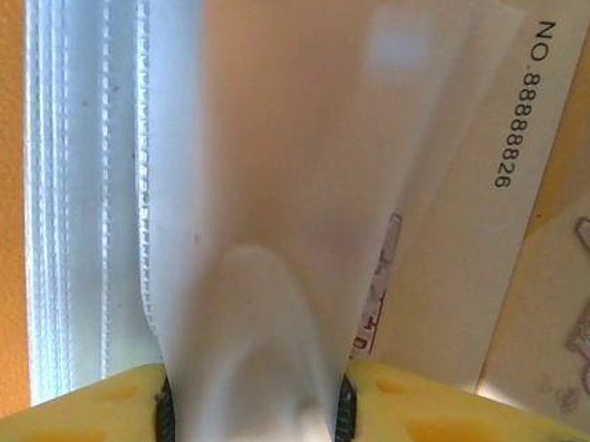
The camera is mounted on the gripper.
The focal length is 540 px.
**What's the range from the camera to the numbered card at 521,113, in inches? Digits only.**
3.6

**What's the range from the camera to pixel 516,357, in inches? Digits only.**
4.2

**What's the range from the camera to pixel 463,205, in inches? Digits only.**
3.8

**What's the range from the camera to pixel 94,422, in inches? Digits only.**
2.8

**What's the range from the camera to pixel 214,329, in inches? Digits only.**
3.2

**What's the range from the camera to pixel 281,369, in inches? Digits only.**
3.3

